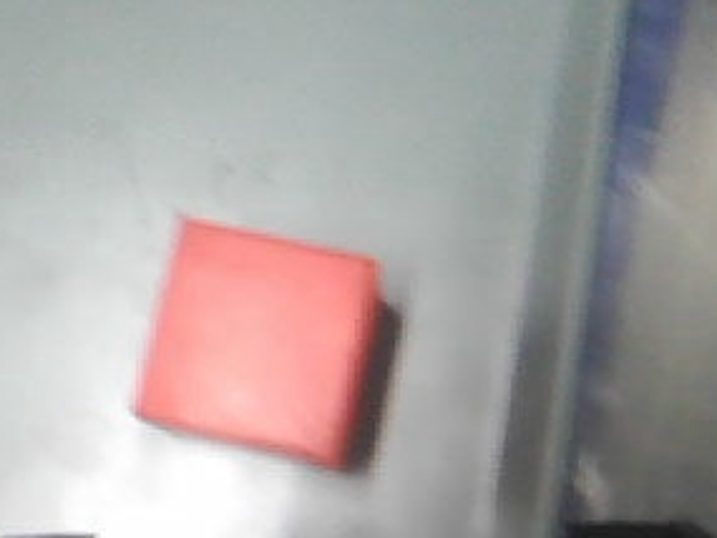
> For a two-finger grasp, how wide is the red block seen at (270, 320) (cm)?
3.6 cm
